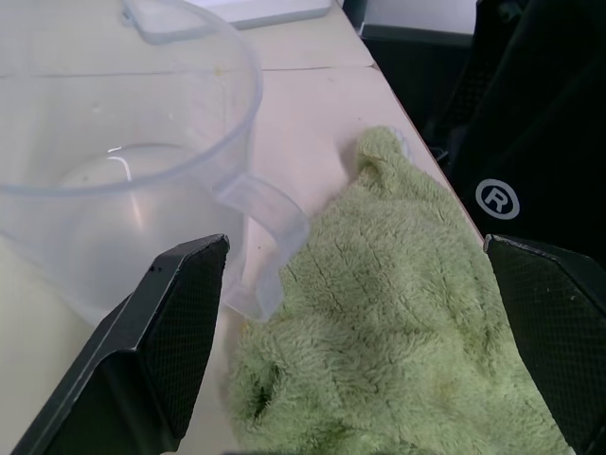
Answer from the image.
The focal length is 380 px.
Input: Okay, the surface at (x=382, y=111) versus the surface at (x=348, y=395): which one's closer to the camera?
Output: The surface at (x=348, y=395).
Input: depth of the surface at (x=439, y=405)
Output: 4.9 in.
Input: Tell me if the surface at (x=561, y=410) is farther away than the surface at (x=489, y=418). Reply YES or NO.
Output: NO.
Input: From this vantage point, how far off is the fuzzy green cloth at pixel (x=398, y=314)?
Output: 5.4 in.
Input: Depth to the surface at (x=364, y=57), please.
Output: 12.2 in.
